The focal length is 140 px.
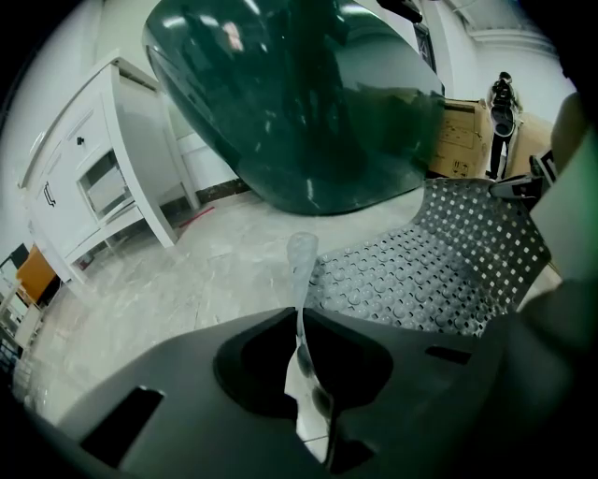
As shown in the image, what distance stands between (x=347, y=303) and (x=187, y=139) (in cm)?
102.9

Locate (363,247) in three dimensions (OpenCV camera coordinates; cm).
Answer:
(15.2, 2.0, 31.2)

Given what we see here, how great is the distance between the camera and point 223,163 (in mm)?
703

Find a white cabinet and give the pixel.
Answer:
[103,177]

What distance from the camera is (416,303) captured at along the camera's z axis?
7.30 inches

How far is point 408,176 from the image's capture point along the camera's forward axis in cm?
44.4

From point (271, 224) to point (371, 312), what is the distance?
1.238ft

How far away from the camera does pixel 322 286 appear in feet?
0.818

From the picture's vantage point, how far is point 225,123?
248 mm

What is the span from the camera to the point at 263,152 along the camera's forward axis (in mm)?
302

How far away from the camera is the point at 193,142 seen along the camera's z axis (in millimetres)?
592

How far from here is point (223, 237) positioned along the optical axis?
0.442 m

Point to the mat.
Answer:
(448, 267)

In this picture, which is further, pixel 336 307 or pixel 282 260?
pixel 282 260

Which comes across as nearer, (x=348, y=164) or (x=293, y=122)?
(x=293, y=122)

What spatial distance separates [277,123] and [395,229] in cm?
38.9

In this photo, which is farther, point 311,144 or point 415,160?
point 415,160

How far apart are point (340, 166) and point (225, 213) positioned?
523 millimetres

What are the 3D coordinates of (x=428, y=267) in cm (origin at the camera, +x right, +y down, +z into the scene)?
(27.5, 5.9, 23.5)
